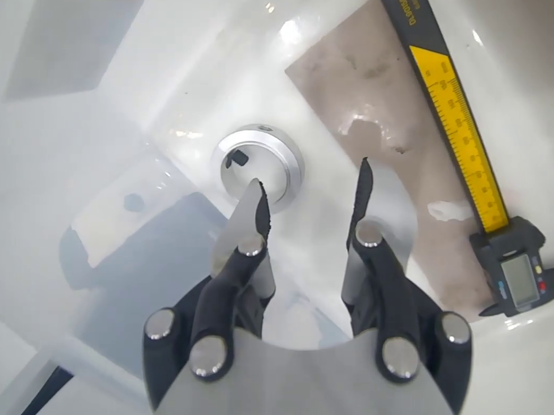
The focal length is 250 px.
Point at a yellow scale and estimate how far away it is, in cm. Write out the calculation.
Position in the image: (435, 67)
Opposite edges: (448, 139), (476, 128)
Size in pixels = √((476 - 448)² + (139 - 128)²) = 30 px
True size ≈ 1.4 cm
Depth = focal length · true size / size in pixels = 250 · 1.4 / 30 = 11.7 cm
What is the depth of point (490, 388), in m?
0.219
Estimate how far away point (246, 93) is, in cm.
12.9
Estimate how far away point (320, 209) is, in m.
0.154
